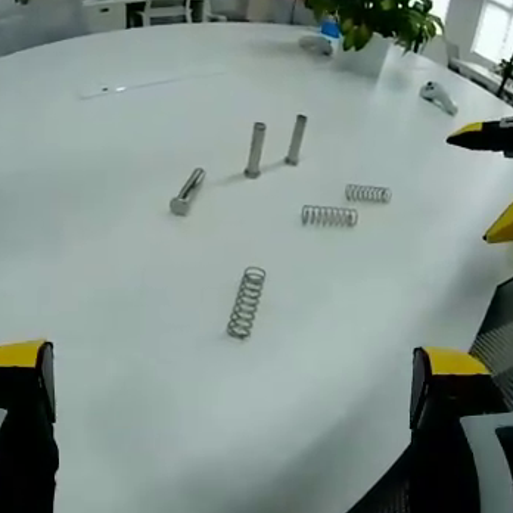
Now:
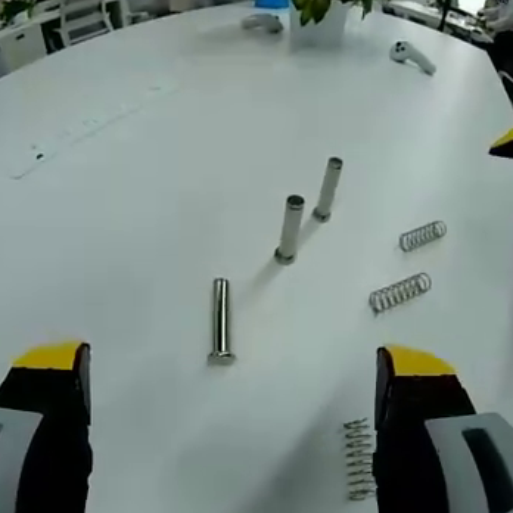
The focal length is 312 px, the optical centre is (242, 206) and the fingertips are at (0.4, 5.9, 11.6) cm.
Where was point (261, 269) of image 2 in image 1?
[232, 175]
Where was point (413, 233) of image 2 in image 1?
[360, 187]
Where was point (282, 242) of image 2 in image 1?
[249, 159]
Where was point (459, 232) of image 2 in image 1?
[406, 205]
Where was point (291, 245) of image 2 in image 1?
[255, 160]
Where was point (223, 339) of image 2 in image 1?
[187, 198]
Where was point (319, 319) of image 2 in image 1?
[259, 211]
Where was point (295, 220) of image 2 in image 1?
[259, 140]
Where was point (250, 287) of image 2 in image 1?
[219, 181]
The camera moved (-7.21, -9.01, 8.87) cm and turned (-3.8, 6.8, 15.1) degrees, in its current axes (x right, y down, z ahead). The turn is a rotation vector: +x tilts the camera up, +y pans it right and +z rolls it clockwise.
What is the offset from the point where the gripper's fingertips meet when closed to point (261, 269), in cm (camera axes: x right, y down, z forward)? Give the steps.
In image 1: (232, 175)
Lens distortion: small
Without the rotation = (232, 175) rotated by (3.8, -6.8, -15.1) degrees = (184, 162)
Shift in y = 162 - 269 = -107 px
Pixels from centre = 162 - 206 = -44 px
Depth = (focal length * move down - pixels from centre * move ahead) / shift = (312 * (-9.01) - (-44) * 8.87) / (-107) = (-2811.12 - (-390.28)) / (-107) = -2420.84 / (-107) = 22.6 cm
Right of the camera = (x - centre x) * depth / focal length = (261 - 242) * 22.6 / 312 = 1.4 cm
Down from the camera = (y - centre y) * depth / focal length = (269 - 206) * 22.6 / 312 = 4.6 cm
From the fingertips = (right, down, depth) - fingertips = (1.4, 4.6, 22.6) - (0.4, 5.9, 11.6) = (1.0, -1.3, 11.0) cm
Would closing now pinch that exact spot? no
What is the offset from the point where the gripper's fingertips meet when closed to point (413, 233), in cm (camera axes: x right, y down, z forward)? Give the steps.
In image 1: (360, 187)
Lens distortion: too large to triangulate
Estimated depth: about 23.9 cm
Right of the camera: about 14.8 cm
Down from the camera: about 2.4 cm
From the fingertips = (right, down, depth) - fingertips = (14.8, 2.4, 23.9) - (0.4, 5.9, 11.6) = (14.4, -3.5, 12.3) cm
Would closing now pinch that exact spot? no
